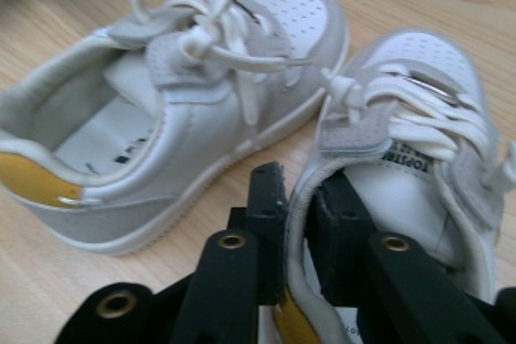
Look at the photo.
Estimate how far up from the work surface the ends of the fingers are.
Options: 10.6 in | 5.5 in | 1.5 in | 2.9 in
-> 1.5 in
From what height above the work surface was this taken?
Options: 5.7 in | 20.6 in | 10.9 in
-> 5.7 in
